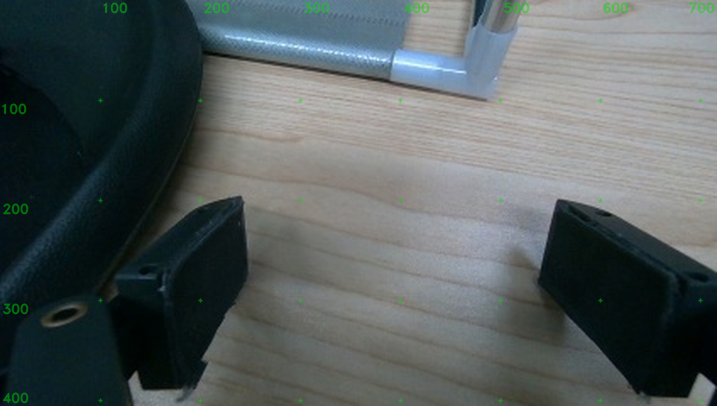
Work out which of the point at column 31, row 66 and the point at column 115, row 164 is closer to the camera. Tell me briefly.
It's the point at column 115, row 164.
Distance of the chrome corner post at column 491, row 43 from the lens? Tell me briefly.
The depth is 11.2 cm.
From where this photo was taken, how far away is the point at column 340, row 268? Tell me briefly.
10.5 cm, roughly.
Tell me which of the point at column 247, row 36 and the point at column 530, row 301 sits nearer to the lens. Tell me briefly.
Closer: the point at column 530, row 301
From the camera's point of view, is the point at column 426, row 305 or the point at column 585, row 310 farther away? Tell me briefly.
My answer is the point at column 426, row 305.
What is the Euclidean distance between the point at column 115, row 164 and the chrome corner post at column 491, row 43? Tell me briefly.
Around 11.0 cm.
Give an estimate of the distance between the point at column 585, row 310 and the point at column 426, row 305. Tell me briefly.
About 3.8 cm, straight-line.
